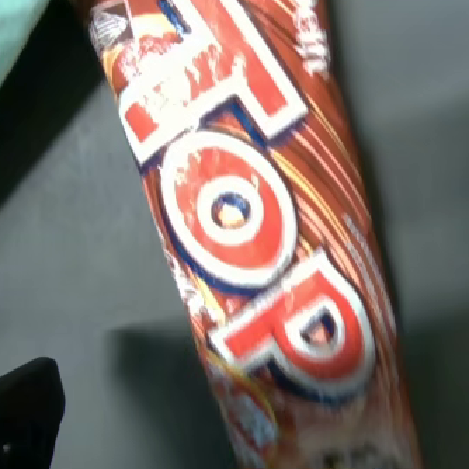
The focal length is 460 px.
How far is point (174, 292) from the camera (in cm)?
10.6
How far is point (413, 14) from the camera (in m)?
0.10
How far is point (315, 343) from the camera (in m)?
0.09
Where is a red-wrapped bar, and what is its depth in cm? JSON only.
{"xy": [209, 38], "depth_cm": 8.1}
